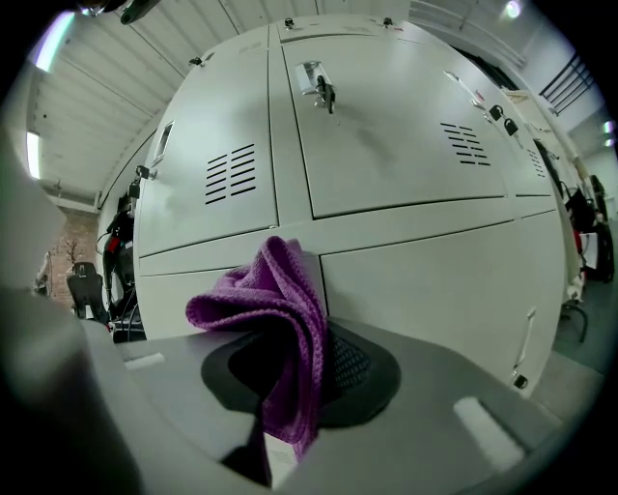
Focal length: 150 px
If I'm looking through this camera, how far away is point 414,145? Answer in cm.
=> 11.9 centimetres.
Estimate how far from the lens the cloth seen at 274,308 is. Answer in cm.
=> 8.1 centimetres.
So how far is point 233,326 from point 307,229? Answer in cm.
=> 9.4 centimetres.
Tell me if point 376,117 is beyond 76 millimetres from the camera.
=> Yes.
